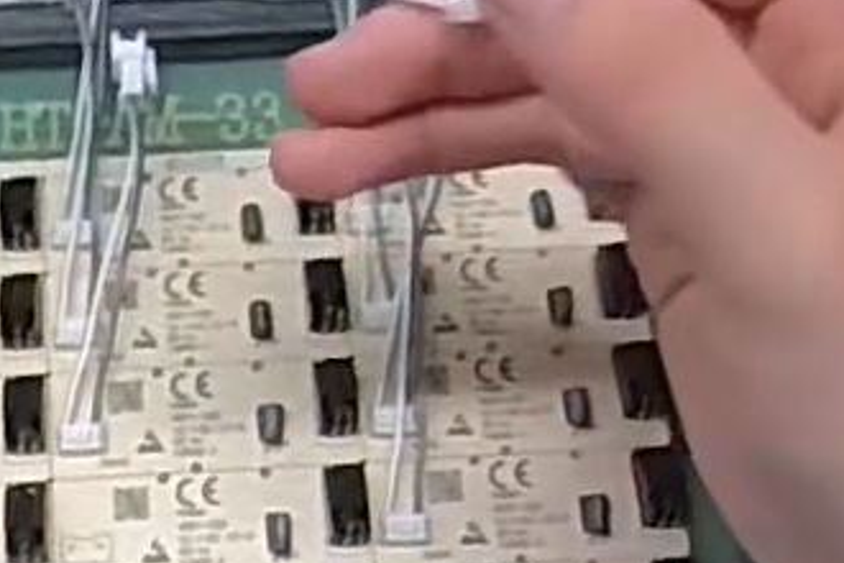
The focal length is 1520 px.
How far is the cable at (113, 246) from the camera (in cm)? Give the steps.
Opposite edges: (139, 30), (82, 455)
Real size ~ 9.3 cm
Size in the image = sqrt((139 - 82)**2 + (455 - 30)**2) = 429 px
Distance = focal length * real size / size in the image = 1520 * 9.3 / 429 = 33.0 cm
